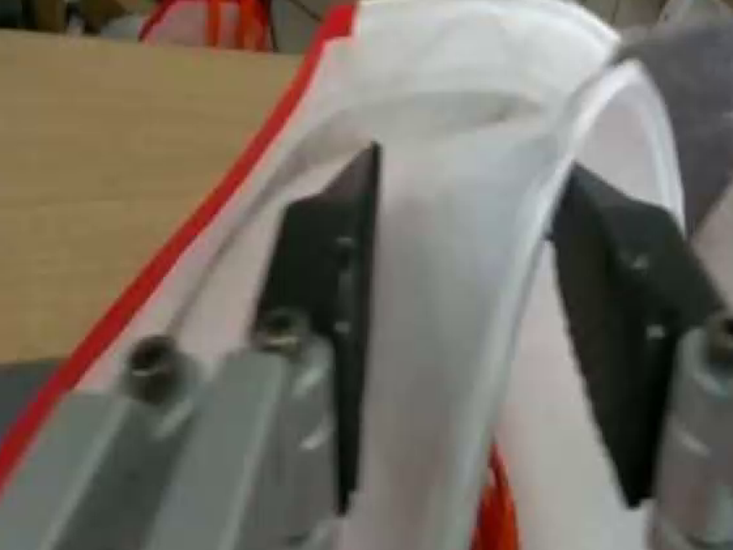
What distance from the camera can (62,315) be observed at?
424 mm

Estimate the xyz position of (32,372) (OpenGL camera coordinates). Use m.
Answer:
(-0.198, -0.043, -0.397)

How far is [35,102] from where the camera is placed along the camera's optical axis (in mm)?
509

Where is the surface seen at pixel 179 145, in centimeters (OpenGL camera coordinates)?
(-15.2, 8.1, -53.1)

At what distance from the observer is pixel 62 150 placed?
49.2 cm

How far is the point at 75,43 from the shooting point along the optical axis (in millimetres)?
558

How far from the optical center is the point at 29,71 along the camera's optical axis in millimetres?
524

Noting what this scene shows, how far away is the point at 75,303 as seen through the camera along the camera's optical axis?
430 millimetres

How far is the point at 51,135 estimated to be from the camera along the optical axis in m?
0.497

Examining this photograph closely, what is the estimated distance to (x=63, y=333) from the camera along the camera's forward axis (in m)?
0.418

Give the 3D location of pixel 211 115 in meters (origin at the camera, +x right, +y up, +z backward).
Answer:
(-0.134, 0.105, -0.560)

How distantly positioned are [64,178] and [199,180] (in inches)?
3.78

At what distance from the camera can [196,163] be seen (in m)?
0.526
